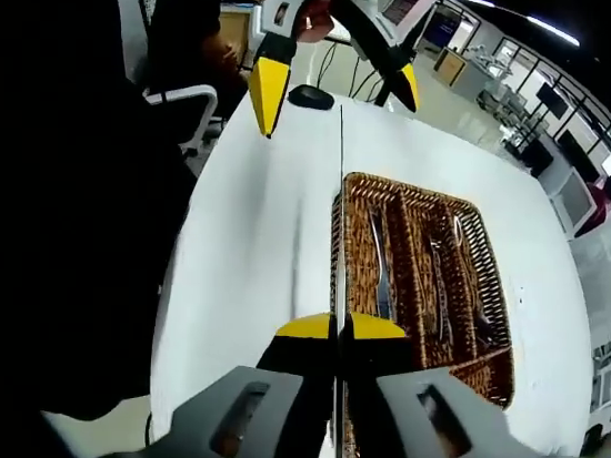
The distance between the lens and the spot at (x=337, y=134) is 16.5 in.
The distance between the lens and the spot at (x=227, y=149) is 13.6 in.
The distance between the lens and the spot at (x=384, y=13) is 18.8 in.
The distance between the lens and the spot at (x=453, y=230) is 11.4 in.
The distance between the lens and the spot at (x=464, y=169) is 18.6 in.
